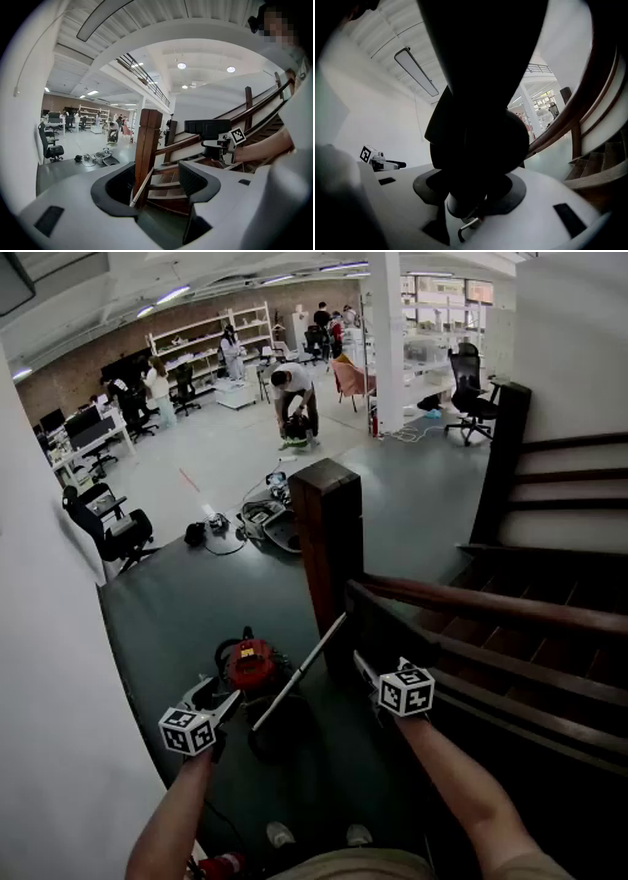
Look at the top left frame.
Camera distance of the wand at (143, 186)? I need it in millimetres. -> About 507 millimetres from the camera.
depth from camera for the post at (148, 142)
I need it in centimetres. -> The camera is 61.4 centimetres from the post at (148, 142).
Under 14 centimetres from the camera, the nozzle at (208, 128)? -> No
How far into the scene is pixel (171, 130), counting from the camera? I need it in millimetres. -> The camera is 1911 millimetres from pixel (171, 130).
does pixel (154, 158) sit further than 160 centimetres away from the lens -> No
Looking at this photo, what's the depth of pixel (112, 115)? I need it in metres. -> About 5.077 metres from the camera.
